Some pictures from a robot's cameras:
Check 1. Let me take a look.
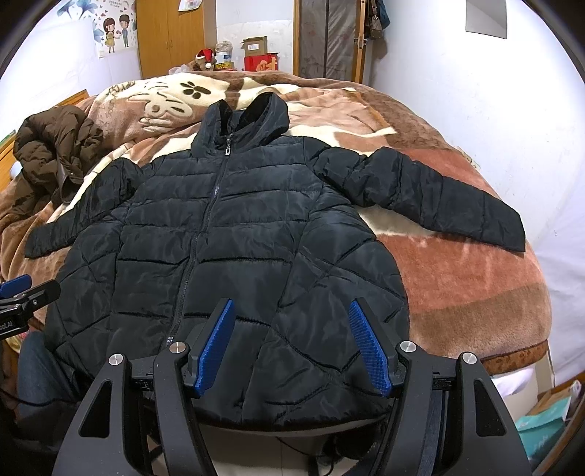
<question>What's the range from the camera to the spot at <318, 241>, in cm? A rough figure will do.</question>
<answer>25 cm</answer>
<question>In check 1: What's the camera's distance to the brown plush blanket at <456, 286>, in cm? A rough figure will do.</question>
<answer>23 cm</answer>
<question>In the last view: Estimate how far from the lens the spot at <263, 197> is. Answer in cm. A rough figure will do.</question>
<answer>30 cm</answer>
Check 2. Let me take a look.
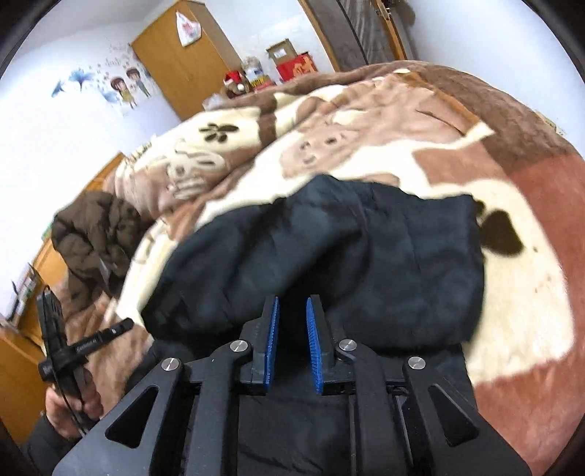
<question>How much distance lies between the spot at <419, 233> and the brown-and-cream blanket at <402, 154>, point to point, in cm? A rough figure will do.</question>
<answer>26 cm</answer>
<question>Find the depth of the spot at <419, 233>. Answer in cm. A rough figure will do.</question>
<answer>19 cm</answer>
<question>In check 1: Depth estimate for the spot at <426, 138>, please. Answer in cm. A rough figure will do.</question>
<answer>46 cm</answer>
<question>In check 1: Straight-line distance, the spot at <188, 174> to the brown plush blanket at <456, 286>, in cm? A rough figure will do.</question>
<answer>45 cm</answer>
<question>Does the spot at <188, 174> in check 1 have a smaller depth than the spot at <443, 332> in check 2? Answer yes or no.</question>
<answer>no</answer>
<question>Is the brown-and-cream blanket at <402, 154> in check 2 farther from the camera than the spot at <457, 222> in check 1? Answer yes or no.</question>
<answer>yes</answer>
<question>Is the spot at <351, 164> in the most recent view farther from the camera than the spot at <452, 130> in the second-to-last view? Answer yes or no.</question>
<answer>no</answer>
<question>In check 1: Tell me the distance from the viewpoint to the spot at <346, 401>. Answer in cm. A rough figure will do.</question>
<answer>14 cm</answer>
